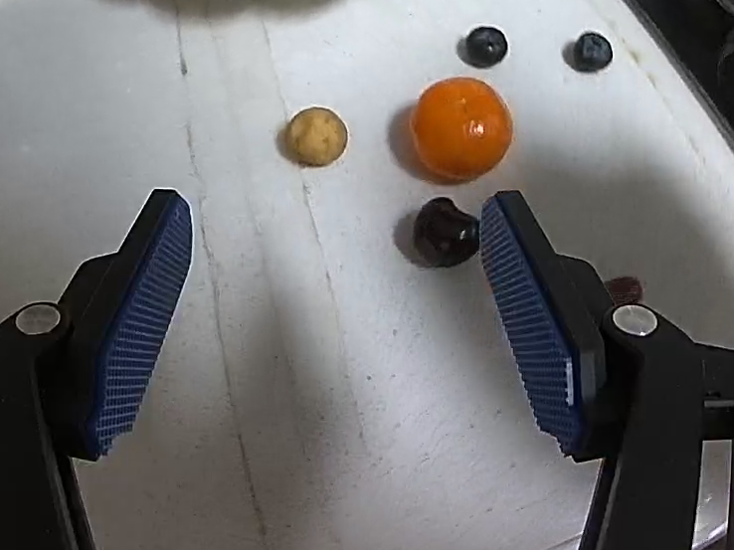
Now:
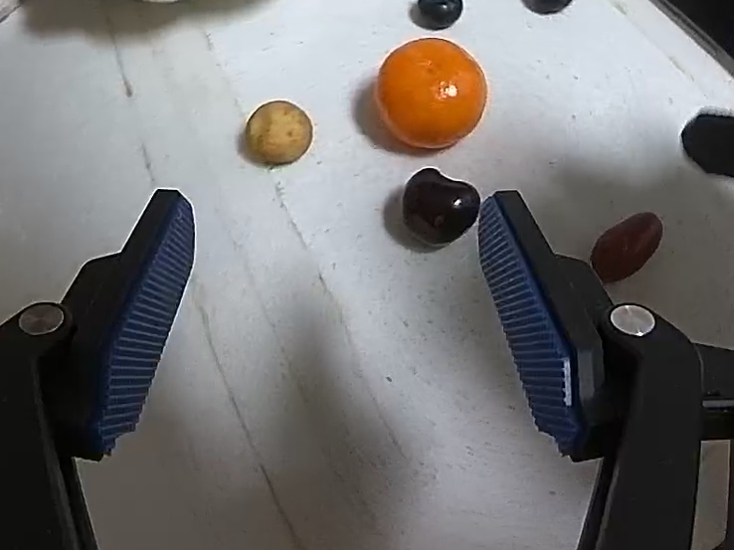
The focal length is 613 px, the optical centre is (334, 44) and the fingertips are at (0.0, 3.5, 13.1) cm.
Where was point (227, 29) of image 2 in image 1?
[285, 28]
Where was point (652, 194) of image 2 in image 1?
[644, 255]
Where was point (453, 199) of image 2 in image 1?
[460, 230]
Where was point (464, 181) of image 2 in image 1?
[475, 214]
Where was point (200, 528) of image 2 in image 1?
[170, 479]
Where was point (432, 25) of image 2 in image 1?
[475, 63]
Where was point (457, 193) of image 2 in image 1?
[464, 225]
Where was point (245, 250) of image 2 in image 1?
[264, 238]
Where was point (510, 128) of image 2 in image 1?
[526, 173]
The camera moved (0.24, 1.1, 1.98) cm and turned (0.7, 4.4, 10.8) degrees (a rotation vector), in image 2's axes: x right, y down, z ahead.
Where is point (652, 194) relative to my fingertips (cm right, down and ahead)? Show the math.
Same point in image 1: (644, 255)
Lens distortion: too large to triangulate
Depth ≈ 21.9 cm
Right of the camera ≈ 12.9 cm
Down from the camera ≈ 6.1 cm
Offset = (right, down, depth) - fingertips = (12.9, 6.1, 21.9) - (0.0, 3.5, 13.1) = (12.9, 2.6, 8.8) cm
Between the fingers? no
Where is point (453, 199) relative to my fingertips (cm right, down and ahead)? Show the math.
Same point in image 1: (460, 230)
Lens distortion: too large to triangulate
Depth ≈ 21.3 cm
Right of the camera ≈ 4.3 cm
Down from the camera ≈ 5.6 cm
Offset = (right, down, depth) - fingertips = (4.3, 5.6, 21.3) - (0.0, 3.5, 13.1) = (4.3, 2.1, 8.2) cm
Between the fingers? no
